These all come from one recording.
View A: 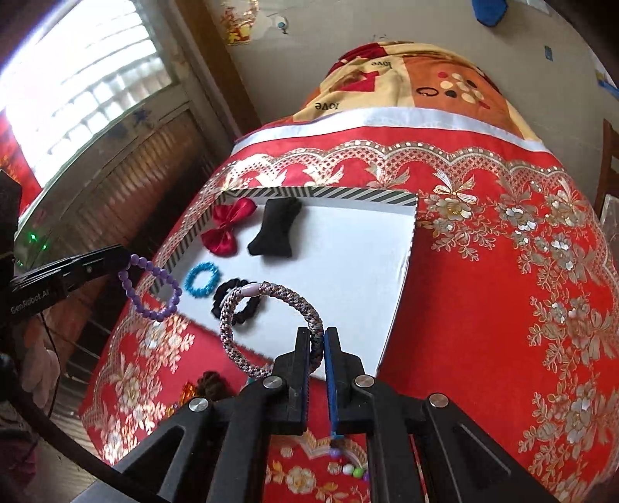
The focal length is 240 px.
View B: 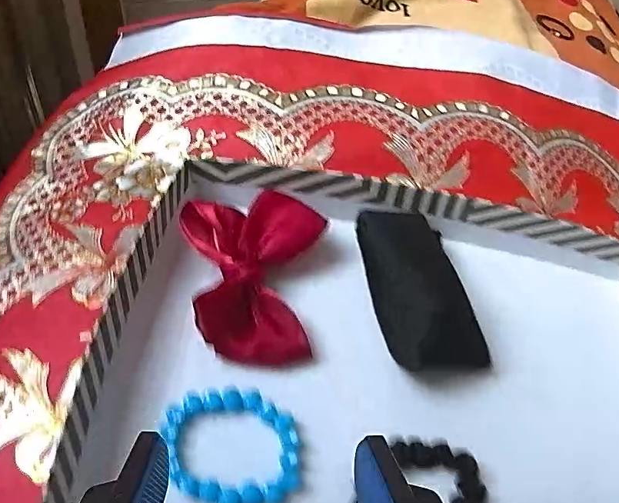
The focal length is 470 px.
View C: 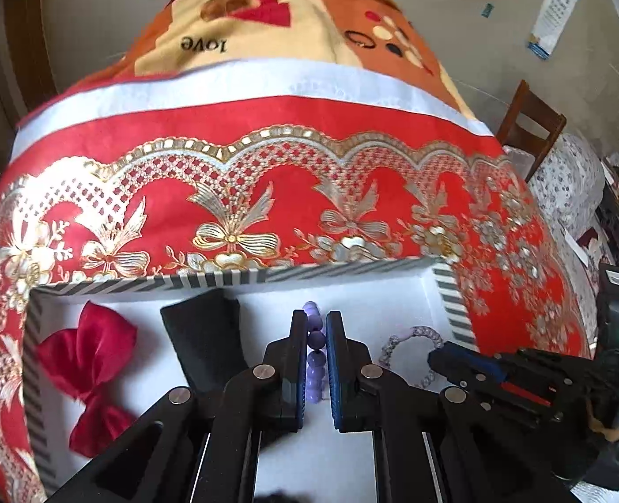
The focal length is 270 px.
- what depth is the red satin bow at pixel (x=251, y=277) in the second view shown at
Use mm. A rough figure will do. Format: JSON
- {"value_mm": 242}
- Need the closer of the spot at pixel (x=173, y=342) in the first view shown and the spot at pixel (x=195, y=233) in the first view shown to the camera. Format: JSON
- {"value": "spot at pixel (x=173, y=342) in the first view shown"}
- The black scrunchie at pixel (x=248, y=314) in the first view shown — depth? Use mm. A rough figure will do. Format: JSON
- {"value_mm": 260}
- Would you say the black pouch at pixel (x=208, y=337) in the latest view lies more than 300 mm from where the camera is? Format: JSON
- {"value": false}
